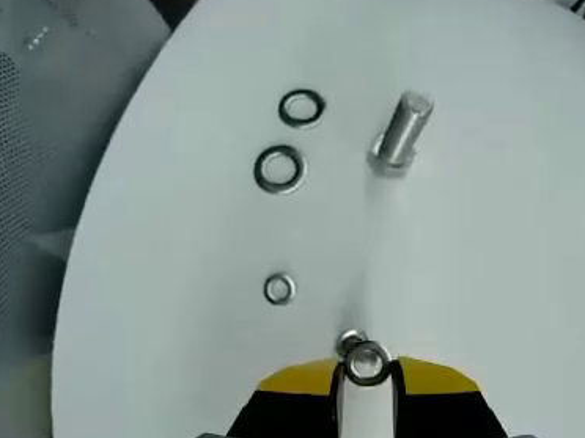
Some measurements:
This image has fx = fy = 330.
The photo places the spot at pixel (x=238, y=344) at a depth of nineteen centimetres.
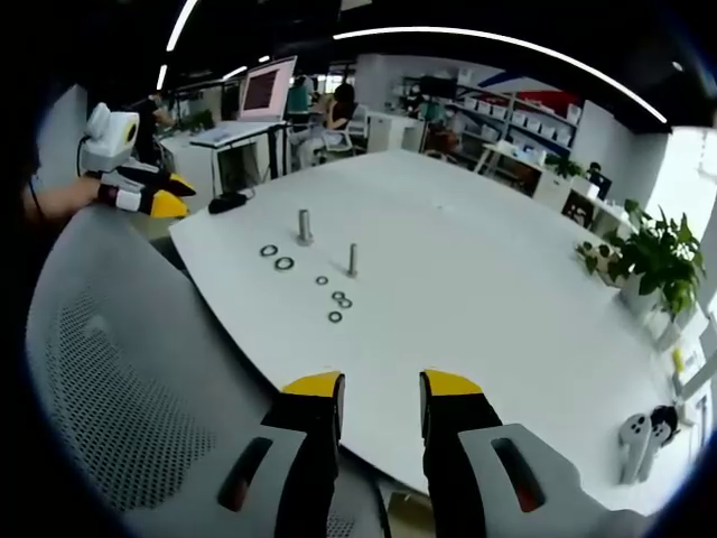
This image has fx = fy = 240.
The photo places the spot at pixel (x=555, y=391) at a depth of twenty-four centimetres.
